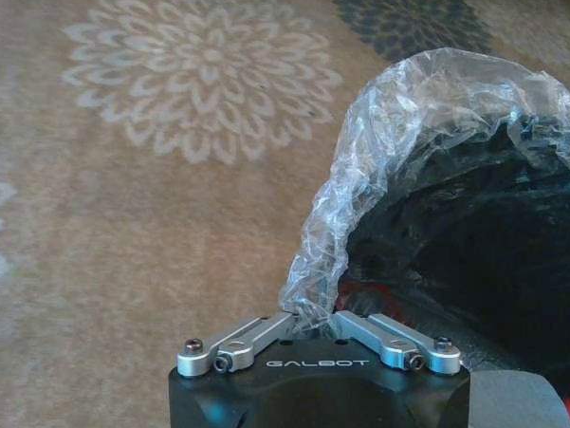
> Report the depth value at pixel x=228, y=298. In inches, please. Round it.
~18 in
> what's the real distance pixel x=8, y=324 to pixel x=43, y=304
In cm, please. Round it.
~4 cm
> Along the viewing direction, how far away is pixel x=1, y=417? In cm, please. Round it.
~36 cm
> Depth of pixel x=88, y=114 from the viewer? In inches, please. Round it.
~21 in
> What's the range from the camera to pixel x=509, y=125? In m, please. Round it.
~0.18 m
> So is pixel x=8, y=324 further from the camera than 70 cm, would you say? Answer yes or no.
no
